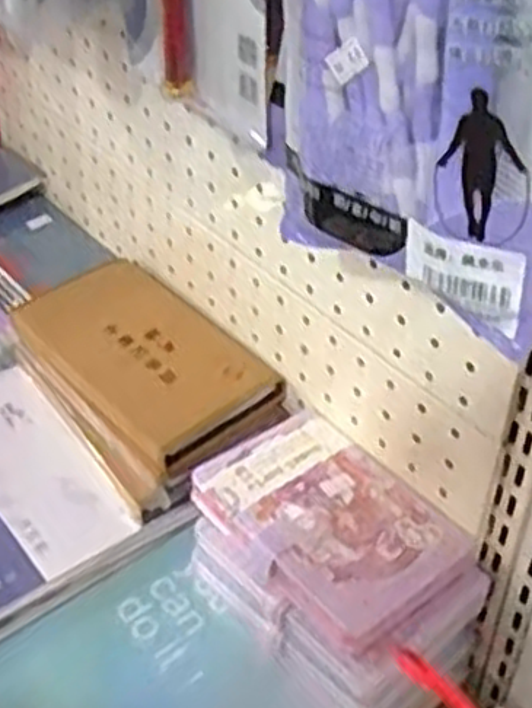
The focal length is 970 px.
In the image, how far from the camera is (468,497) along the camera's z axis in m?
0.57

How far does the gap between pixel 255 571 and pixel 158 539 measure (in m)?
0.10

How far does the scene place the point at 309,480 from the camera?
59.8 centimetres

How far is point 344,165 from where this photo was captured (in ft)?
1.27

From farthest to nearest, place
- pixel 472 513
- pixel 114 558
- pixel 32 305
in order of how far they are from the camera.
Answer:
1. pixel 32 305
2. pixel 114 558
3. pixel 472 513

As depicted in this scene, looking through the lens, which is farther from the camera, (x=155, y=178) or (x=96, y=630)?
(x=155, y=178)

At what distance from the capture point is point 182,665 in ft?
2.00

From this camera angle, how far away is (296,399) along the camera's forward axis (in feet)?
2.22

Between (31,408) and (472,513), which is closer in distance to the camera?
(472,513)

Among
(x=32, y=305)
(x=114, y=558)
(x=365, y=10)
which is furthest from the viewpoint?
(x=32, y=305)

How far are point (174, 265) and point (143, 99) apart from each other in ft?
0.42

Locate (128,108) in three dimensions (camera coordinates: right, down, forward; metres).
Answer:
(-0.098, -0.175, 0.680)

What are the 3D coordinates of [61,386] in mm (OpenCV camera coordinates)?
(-138, 21, 676)

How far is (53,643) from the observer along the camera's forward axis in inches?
24.12

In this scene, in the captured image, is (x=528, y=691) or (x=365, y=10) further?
(x=528, y=691)

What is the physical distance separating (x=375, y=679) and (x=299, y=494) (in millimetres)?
107

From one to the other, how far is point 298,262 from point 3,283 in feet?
1.11

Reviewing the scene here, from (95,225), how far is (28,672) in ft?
1.16

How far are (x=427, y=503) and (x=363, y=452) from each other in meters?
0.06

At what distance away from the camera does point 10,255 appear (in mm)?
831

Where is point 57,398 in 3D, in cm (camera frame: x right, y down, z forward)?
(-14.1, 2.9, 67.4)

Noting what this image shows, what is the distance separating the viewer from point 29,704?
595 mm

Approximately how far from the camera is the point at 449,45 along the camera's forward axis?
1.053 feet
